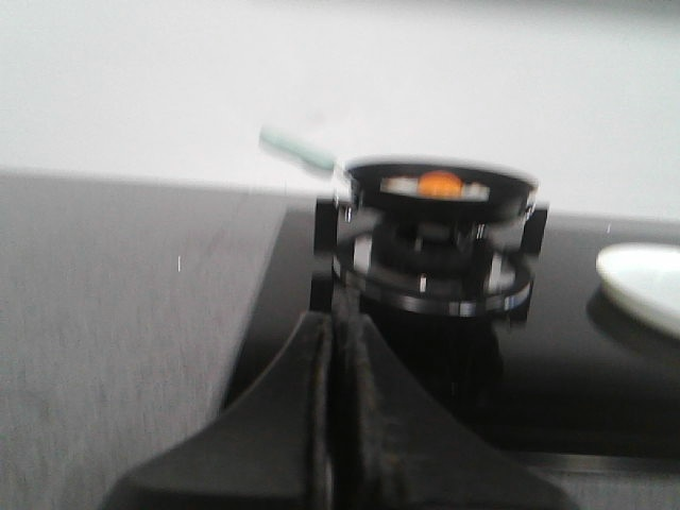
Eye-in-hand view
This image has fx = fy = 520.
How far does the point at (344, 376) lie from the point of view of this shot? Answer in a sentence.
The point at (344, 376) sits about 4.1 inches away.
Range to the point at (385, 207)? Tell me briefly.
16.0 inches.
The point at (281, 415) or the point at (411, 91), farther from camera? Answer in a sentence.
The point at (411, 91) is the more distant one.
